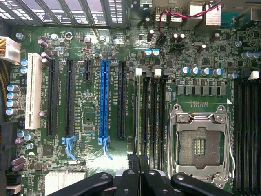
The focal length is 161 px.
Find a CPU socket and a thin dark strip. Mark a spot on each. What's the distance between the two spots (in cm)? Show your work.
CPU socket: at (201, 145), depth ≈ 19.7 cm
Thin dark strip: at (138, 114), depth ≈ 19.1 cm
Difference across the image ≈ 8.7 cm
Depth difference = 19.7 − 19.1 = 0.6 cm
Total distance = √(difference across the image² + depth difference²) = √(8.7² + 0.6²) = 8.7 cm
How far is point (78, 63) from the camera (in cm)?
19.8
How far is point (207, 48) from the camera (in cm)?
20.2
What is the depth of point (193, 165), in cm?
19.5
